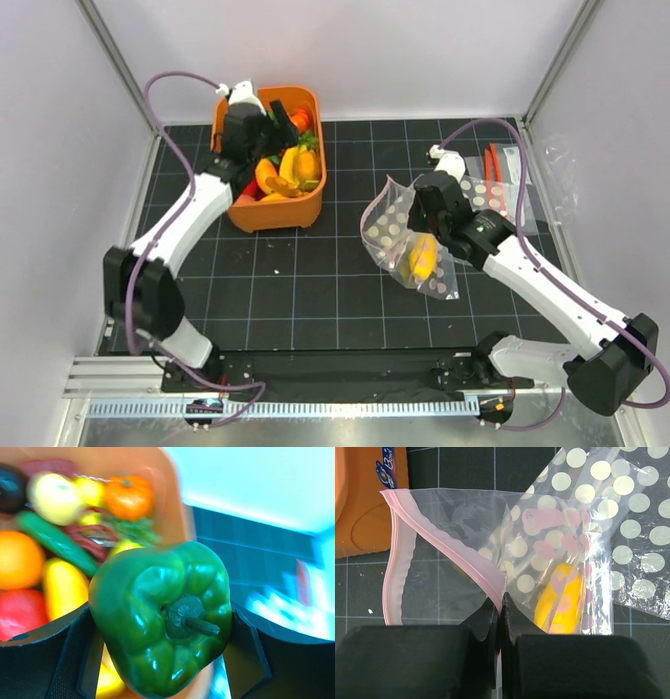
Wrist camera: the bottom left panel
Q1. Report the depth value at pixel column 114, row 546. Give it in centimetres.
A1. approximately 33.1 centimeters

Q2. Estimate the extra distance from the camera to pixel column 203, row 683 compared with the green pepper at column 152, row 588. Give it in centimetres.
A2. approximately 14.5 centimeters

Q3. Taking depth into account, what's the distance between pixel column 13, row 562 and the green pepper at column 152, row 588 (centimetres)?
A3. approximately 22.9 centimeters

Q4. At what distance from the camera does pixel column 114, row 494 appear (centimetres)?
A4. approximately 32.5 centimeters

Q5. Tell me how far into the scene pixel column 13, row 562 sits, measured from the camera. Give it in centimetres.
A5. approximately 23.6 centimeters

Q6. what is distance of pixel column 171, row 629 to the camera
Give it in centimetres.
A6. approximately 9.2 centimeters

